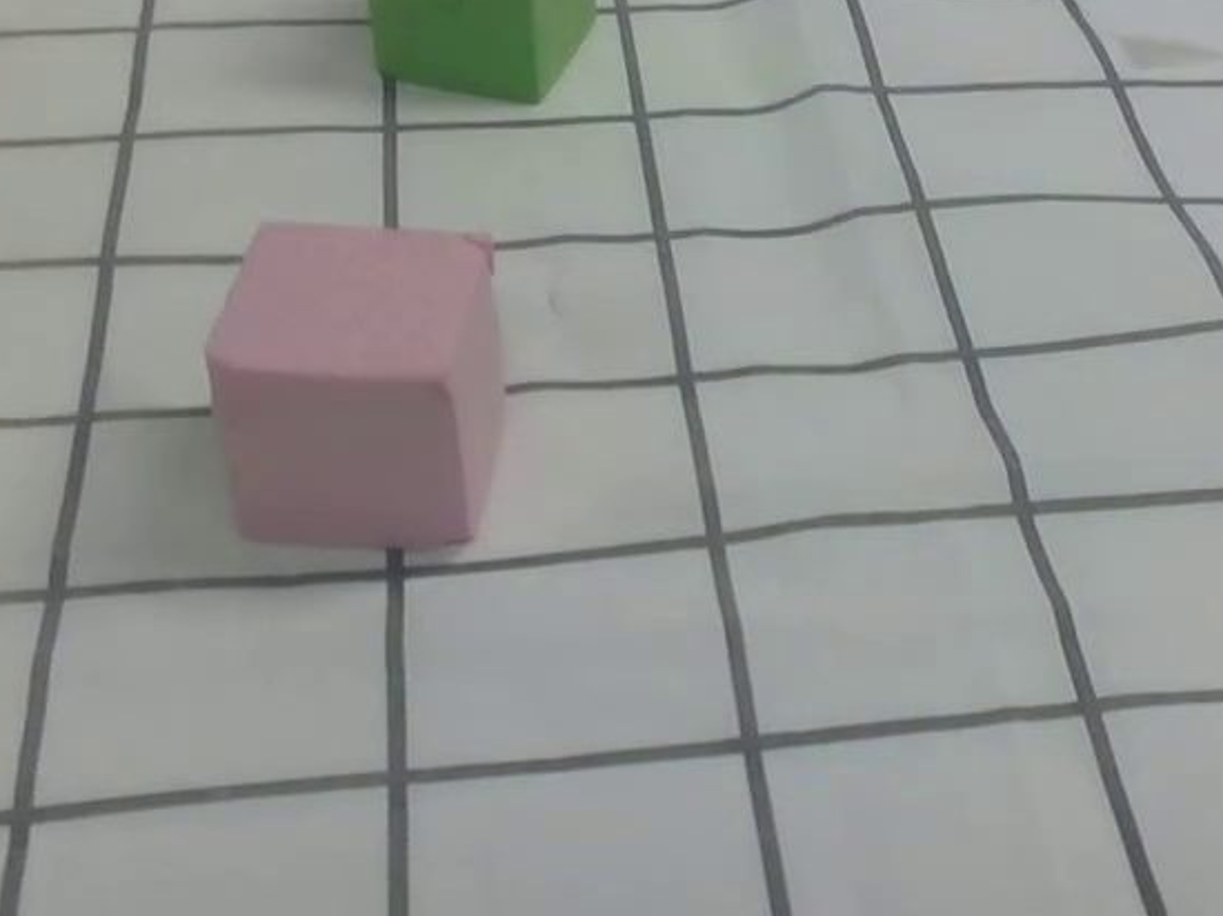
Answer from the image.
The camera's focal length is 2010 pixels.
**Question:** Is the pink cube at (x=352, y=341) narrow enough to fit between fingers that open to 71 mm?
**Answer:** yes

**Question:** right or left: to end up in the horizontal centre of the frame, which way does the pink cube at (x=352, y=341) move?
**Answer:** right

